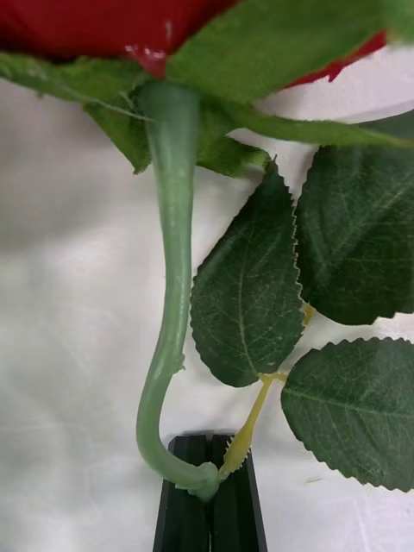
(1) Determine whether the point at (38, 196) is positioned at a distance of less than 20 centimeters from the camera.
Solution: Yes
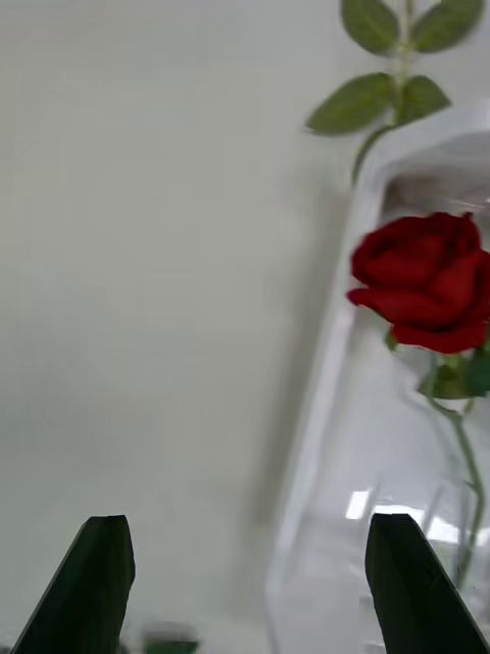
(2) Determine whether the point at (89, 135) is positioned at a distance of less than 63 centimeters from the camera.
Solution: Yes
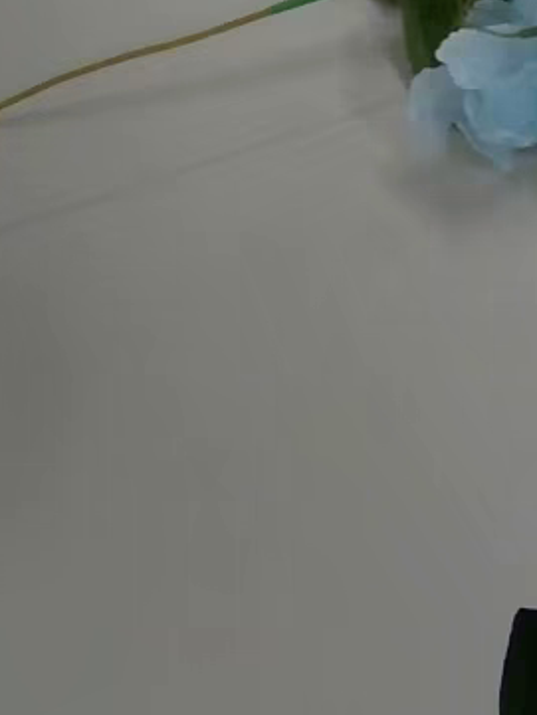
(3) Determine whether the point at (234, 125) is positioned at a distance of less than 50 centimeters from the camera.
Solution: Yes
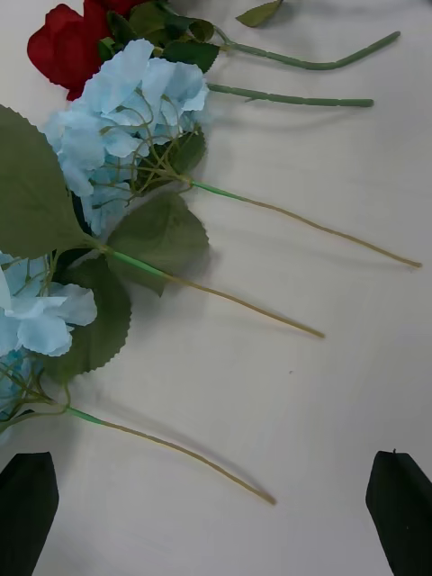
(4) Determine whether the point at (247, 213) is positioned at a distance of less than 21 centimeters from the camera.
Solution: No
